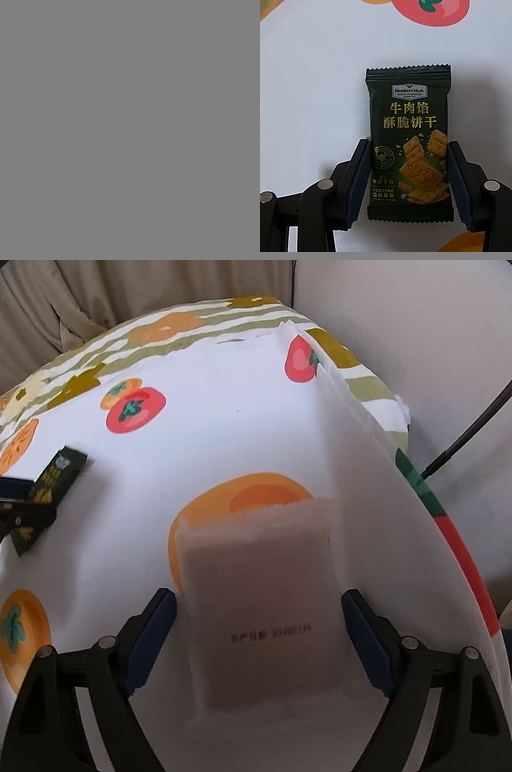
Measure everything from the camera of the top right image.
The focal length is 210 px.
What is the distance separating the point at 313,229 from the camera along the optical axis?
64 millimetres

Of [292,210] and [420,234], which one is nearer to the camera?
[292,210]

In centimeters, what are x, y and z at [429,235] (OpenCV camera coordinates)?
(2.6, 7.4, 12.3)

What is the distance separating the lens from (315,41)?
0.132 m

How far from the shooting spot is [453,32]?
4.92 inches

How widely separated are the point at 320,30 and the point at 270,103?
64mm

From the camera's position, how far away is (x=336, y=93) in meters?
0.130

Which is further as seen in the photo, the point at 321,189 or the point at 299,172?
the point at 299,172

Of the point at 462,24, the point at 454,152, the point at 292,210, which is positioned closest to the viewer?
the point at 292,210

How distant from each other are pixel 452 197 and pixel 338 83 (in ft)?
0.325

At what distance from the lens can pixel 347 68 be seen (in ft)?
0.426

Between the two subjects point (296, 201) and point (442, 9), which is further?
point (442, 9)

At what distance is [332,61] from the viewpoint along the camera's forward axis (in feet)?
0.429

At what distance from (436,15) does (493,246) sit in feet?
0.451

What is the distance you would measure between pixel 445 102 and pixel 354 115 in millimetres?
55

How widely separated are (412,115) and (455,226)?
0.261 feet

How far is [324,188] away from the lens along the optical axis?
84 mm

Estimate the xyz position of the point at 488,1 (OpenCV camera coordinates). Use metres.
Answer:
(0.077, -0.093, 0.123)

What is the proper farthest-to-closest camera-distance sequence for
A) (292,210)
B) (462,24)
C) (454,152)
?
1. (462,24)
2. (454,152)
3. (292,210)

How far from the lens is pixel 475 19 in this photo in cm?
12.4

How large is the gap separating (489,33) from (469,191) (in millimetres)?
109

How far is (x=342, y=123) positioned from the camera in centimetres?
12.9

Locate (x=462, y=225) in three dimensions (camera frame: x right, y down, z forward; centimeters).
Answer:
(4.8, 6.8, 12.1)
